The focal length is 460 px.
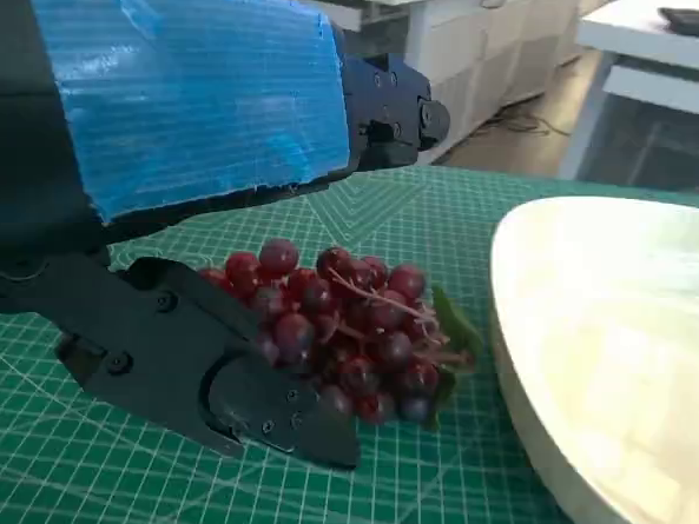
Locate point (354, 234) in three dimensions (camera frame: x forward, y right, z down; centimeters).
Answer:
(34.4, 0.4, -2.0)

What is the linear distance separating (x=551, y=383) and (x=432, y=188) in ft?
0.73

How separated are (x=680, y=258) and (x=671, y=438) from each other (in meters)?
0.13

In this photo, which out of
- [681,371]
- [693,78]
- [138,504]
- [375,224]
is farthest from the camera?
[693,78]

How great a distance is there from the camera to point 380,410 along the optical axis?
198 millimetres

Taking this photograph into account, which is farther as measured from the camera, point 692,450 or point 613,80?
point 613,80

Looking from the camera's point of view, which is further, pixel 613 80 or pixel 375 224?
pixel 613 80

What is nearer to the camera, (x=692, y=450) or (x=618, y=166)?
(x=692, y=450)

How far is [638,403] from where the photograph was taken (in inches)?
9.27

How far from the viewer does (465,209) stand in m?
0.39

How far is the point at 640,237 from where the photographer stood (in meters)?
0.30

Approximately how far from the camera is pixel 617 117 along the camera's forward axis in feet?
3.68

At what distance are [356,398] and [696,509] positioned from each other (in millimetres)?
150

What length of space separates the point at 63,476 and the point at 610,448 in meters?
0.24

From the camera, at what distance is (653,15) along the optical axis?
1121 millimetres

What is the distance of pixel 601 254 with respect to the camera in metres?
0.30

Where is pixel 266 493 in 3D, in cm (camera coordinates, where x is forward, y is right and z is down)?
(18.5, -3.3, 9.3)

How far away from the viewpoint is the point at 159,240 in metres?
0.32

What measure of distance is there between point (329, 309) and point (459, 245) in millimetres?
171

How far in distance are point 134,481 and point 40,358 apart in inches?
3.58

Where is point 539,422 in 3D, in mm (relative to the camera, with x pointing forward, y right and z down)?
(169, 70, 59)

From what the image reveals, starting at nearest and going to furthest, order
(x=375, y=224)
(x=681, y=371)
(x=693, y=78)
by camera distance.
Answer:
(x=681, y=371) < (x=375, y=224) < (x=693, y=78)

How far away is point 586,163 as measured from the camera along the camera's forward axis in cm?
118.3
